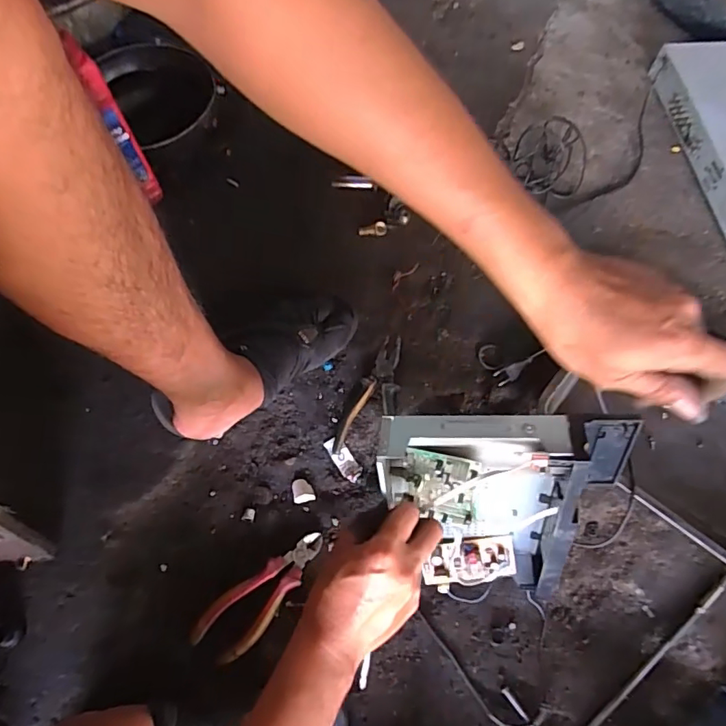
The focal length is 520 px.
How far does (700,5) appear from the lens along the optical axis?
1016 mm

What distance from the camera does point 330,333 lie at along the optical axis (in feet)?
2.274

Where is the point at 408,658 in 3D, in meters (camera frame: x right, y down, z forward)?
(0.054, 0.343, 0.556)

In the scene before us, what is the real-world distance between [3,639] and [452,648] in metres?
0.490

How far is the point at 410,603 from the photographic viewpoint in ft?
1.364

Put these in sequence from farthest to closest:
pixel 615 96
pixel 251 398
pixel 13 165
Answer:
1. pixel 615 96
2. pixel 251 398
3. pixel 13 165

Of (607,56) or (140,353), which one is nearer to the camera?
(140,353)

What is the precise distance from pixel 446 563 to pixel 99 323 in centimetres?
43.0

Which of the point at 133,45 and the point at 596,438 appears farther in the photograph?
the point at 133,45

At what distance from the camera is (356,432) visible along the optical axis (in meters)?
0.696

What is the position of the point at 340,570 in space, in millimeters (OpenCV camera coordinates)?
(-17, 170, 406)

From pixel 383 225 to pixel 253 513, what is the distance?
46.2 centimetres

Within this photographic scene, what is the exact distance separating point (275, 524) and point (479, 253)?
446 mm

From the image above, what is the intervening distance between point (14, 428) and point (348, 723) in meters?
0.616

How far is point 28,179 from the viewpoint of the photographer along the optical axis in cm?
27.5

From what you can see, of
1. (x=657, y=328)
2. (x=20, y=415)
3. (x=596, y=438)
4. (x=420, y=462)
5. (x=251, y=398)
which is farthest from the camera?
(x=20, y=415)

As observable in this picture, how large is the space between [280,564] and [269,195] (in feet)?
1.932

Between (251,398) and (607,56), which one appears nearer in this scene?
(251,398)

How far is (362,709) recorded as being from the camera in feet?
1.731

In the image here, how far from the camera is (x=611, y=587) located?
581 mm

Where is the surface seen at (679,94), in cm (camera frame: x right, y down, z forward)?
(55.4, -45.9, 90.7)

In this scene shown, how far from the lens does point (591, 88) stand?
0.965 meters

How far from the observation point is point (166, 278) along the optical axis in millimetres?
412
